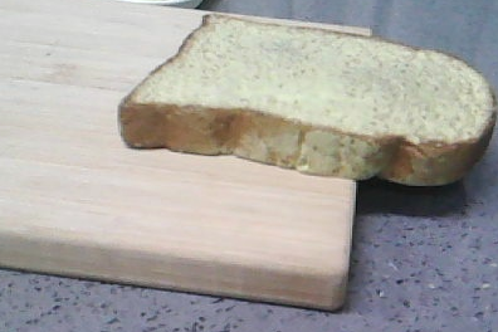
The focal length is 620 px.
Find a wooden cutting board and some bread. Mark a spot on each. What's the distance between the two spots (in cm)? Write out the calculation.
Wooden cutting board: pixel (89, 167), depth ≈ 23.0 cm
Bread: pixel (321, 108), depth ≈ 24.5 cm
Gap in the image plane ≈ 9.0 cm
Depth gap = 24.5 - 23.0 = 1.5 cm
Straight-line distance = √(gap in the image plane² + depth gap²) = √(9.0² + 1.5²) = 9.1 cm
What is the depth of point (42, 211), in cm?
20.6
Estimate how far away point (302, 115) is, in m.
0.239
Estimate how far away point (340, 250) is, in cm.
20.1
